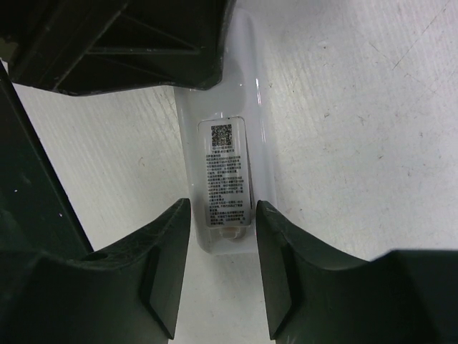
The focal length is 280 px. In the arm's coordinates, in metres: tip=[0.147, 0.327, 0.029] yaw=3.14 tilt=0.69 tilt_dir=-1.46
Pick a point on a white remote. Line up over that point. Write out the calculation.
White remote: at (227, 180)
Going straight down, the gripper lands at: (222, 205)
Offset right in the image ~ 0.003 m
Offset up in the image ~ 0.013 m
Image right, in the arm's axes = (cos(yaw), sin(yaw)) = (cos(3.14), sin(3.14)) = (-1.000, 0.002)
Image up, in the arm's axes = (-sin(yaw), cos(yaw)) = (-0.002, -1.000)
Move = offset right * image right + offset up * image up = 0.003 * (-1.000, 0.002) + 0.013 * (-0.002, -1.000) = (-0.003, -0.013) m
New position = tip + move = (0.147, 0.327) + (-0.003, -0.013) = (0.144, 0.314) m
Length of the move = sqrt((-0.003)**2 + (-0.013)**2) = 0.013 m
Already lined up (within 0.02 m)? 0.013 < 0.02, so yes
